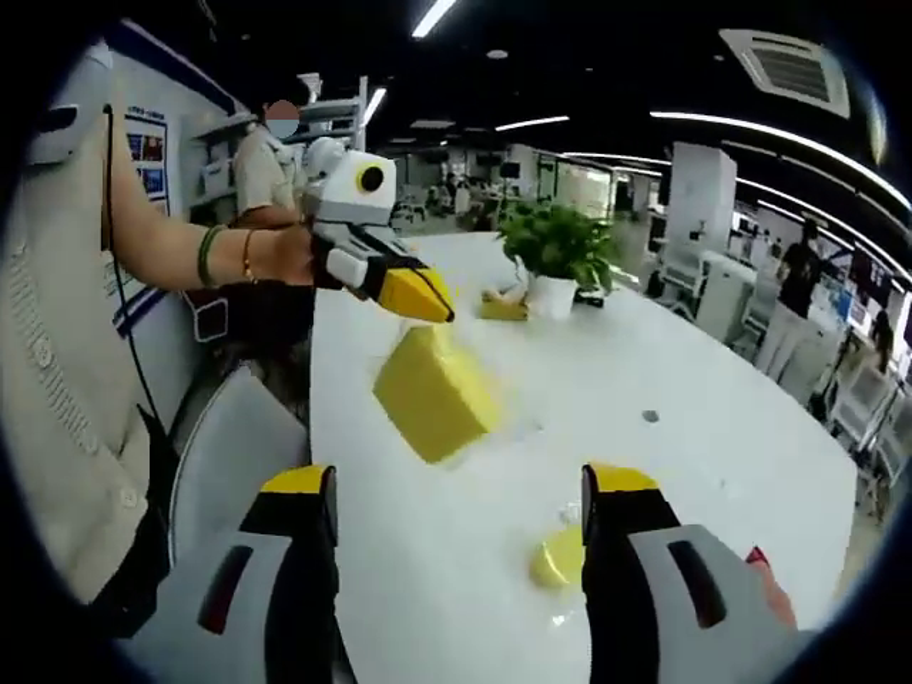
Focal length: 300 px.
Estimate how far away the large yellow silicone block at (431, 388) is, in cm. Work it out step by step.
Real span ≈ 8.4 cm
Edge pixels: (400, 343), (470, 442)
Span in pixels = √((470 - 400)² + (442 - 343)²) = 121 px
Depth = focal length × real span / span in pixels = 300 × 8.4 / 121 = 20.8 cm
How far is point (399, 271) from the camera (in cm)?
19.8
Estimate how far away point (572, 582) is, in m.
0.229
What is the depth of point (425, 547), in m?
0.306
